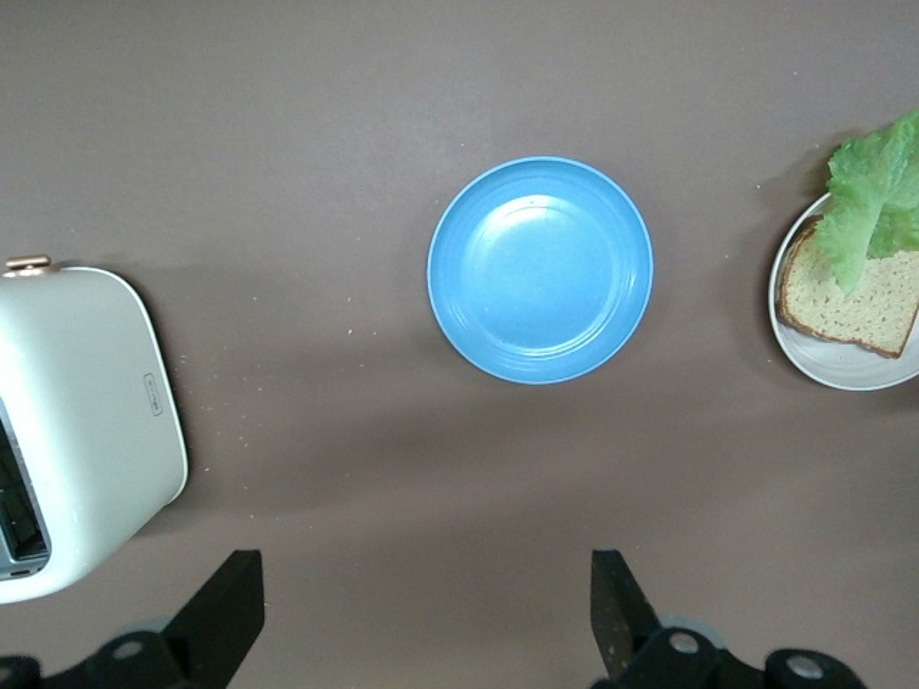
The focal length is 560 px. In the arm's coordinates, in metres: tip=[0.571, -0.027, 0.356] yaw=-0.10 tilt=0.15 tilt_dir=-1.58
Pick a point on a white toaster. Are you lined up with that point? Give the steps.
White toaster: at (94, 460)
Going straight down, the gripper lands at: (446, 329)
Gap right in the image ~ -0.253 m
Gap up in the image ~ -0.066 m
Image right, in the arm's axes = (cos(yaw), sin(yaw)) = (cos(-0.10), sin(-0.10)) = (0.995, -0.100)
Image up, in the arm's axes = (-sin(yaw), cos(yaw)) = (0.100, 0.995)
Move = gap right * image right + gap up * image up = -0.253 * (0.995, -0.100) + (-0.066) * (0.100, 0.995) = (-0.258, -0.040) m
Target = tip + move = (0.571, -0.027) + (-0.258, -0.040) = (0.313, -0.067) m
Length of the move = sqrt((-0.258)**2 + (-0.040)**2) = 0.261 m
Lined up (within 0.02 m)? 0.261 >= 0.02, so no
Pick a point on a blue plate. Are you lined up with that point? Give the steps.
Blue plate: at (540, 261)
Going straight down, the gripper lands at: (446, 329)
Gap right in the image ~ 0.086 m
Gap up in the image ~ 0.055 m
Image right, in the arm's axes = (cos(yaw), sin(yaw)) = (cos(-0.10), sin(-0.10)) = (0.995, -0.100)
Image up, in the arm's axes = (-sin(yaw), cos(yaw)) = (0.100, 0.995)
Move = gap right * image right + gap up * image up = 0.086 * (0.995, -0.100) + 0.055 * (0.100, 0.995) = (0.091, 0.046) m
Target = tip + move = (0.571, -0.027) + (0.091, 0.046) = (0.662, 0.019) m
Length of the move = sqrt(0.091**2 + 0.046**2) = 0.102 m
Lined up (within 0.02 m)? 0.102 >= 0.02, so no
